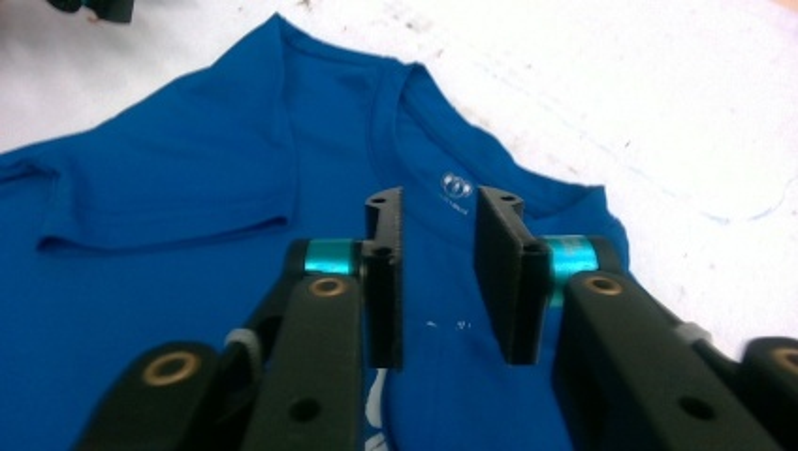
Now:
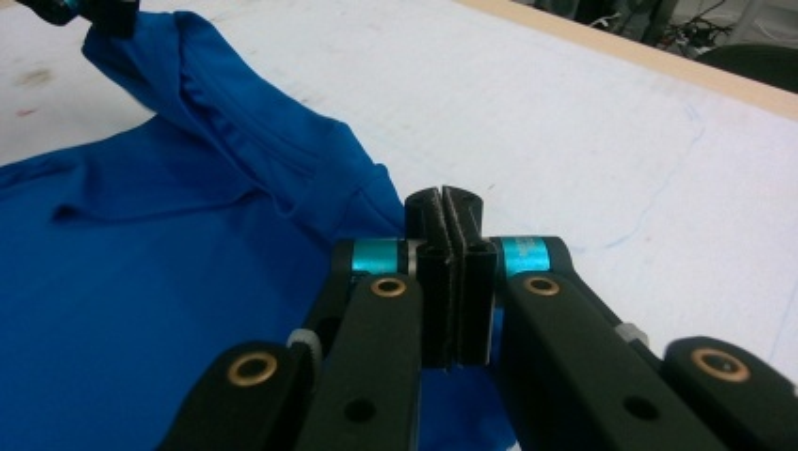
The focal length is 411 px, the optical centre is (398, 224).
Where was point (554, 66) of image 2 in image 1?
[682, 0]
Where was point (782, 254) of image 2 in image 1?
out of view
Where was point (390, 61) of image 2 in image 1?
out of view
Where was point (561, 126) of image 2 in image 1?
[696, 77]
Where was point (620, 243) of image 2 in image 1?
[764, 215]
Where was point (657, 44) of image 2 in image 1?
out of view
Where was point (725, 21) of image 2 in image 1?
out of view
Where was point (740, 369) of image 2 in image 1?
on the gripper
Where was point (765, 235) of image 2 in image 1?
out of view
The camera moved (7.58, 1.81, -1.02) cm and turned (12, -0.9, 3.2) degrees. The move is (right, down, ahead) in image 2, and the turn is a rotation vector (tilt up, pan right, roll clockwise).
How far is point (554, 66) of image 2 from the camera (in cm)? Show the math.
Same point in image 1: (682, 0)
Lens distortion: small
Corrected for the turn = (682, 0) rotated by (-12, 0.9, -3.2) degrees = (656, 86)
Shift in x = 656 - 554 = 102 px
Pixels from centre = 656 - 398 = 258 px
Depth = (focal length × move right - pixels from centre × move ahead) / shift = (411 × 7.58 - 258 × (-1.02)) / 102 = (3115.38 - (-263.16)) / 102 = 3378.54 / 102 = 33.1 cm
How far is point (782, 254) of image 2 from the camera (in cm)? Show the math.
Same point in image 1: out of view, so can't triangulate
Estimated depth ≈ 20.6 cm
